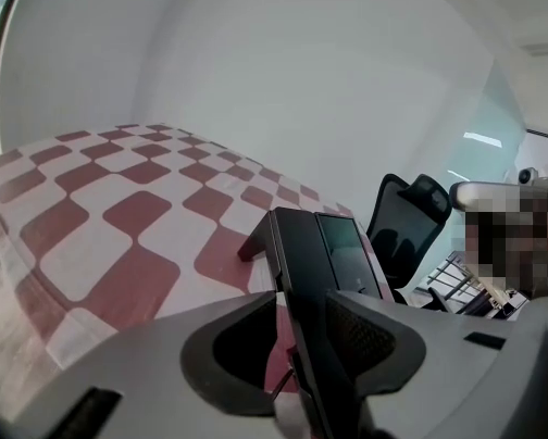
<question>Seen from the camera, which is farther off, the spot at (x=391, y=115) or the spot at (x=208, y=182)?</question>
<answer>Of the spot at (x=391, y=115) and the spot at (x=208, y=182), the camera is farther from the spot at (x=391, y=115).</answer>
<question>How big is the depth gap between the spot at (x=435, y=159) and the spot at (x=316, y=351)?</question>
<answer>The additional distance from the camera to the spot at (x=435, y=159), beyond the spot at (x=316, y=351), is 28.0 in.</answer>
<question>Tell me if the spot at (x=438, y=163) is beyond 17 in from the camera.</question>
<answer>Yes</answer>
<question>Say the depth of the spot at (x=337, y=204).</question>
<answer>From the viewpoint of this photo, the spot at (x=337, y=204) is 21.2 in away.</answer>
